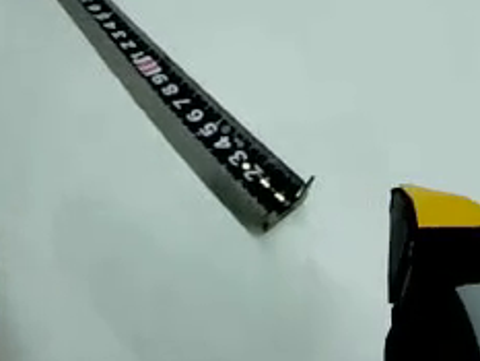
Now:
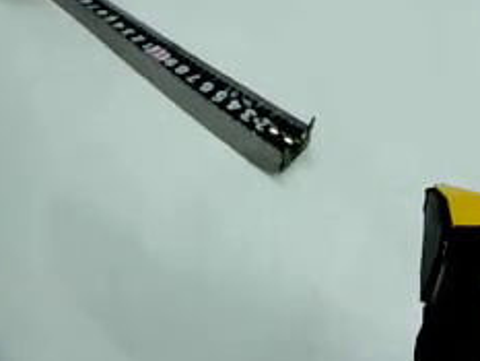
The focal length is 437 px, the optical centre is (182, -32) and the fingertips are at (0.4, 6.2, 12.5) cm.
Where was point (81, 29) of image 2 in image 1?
[71, 23]
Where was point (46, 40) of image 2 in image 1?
[37, 24]
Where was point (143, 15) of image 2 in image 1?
[137, 13]
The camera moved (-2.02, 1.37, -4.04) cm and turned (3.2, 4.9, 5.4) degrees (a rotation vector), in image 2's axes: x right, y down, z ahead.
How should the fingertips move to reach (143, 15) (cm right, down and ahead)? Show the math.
Same point in image 1: (137, 13)
Lens distortion: small
With the camera's turn undone = (137, 13) rotated by (-3.2, -4.9, -5.4) degrees = (104, 44)
Disparity in x = 104 - 143 = -39 px
Pixels from centre = 104 - 182 = -78 px
Depth = (focal length * move right - pixels from centre * move ahead) / disparity = (437 * (-2.02) - (-78) * (-4.04)) / (-39) = (-882.74 - 315.12) / (-39) = -1197.86 / (-39) = 30.7 cm
Right of the camera = (x - centre x) * depth / focal length = (143 - 182) * 30.7 / 437 = -2.7 cm
Down from the camera = (y - centre y) * depth / focal length = (15 - (-32)) * 30.7 / 437 = 3.3 cm
From the fingertips = (right, down, depth) - fingertips = (-2.7, 3.3, 30.7) - (0.4, 6.2, 12.5) = (-3.1, -2.9, 18.2) cm
If I closed now, would that point be between the fingertips? no
